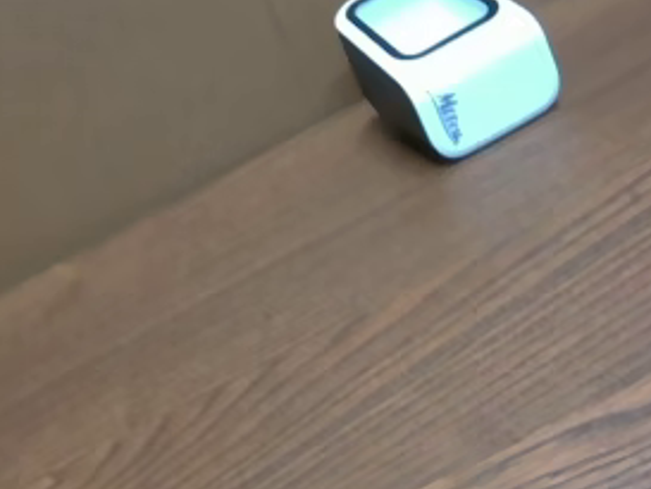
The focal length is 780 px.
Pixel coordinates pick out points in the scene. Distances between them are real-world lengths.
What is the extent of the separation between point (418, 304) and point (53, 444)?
20.7 centimetres

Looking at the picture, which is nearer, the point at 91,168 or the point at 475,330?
the point at 475,330

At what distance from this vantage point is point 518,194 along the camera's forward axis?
0.447 metres

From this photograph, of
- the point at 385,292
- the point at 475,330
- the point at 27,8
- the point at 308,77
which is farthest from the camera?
the point at 308,77

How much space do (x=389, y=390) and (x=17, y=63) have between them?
373 mm

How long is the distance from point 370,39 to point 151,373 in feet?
0.824

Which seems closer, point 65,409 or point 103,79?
point 65,409

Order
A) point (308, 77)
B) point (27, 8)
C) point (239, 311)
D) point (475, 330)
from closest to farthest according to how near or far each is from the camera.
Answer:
point (475, 330)
point (239, 311)
point (27, 8)
point (308, 77)

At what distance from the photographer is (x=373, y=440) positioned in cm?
33.2

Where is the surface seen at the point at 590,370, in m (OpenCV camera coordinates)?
(0.101, 0.050, 0.326)

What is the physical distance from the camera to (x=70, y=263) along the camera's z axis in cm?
58.8

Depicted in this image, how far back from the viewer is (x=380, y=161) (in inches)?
21.18

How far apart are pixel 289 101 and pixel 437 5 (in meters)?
0.152

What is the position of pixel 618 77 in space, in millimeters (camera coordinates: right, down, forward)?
(174, -101, 516)

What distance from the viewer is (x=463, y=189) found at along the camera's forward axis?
47.2 centimetres

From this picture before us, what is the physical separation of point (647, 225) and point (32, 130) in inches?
16.33

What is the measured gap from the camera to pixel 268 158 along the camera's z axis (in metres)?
0.611

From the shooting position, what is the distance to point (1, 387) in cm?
47.1

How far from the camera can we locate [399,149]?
0.541m

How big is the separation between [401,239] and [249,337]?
0.102m

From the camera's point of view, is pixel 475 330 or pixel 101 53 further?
pixel 101 53

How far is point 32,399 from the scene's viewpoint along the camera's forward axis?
0.448 m

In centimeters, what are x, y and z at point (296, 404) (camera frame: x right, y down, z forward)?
(-1.4, 7.5, 36.5)
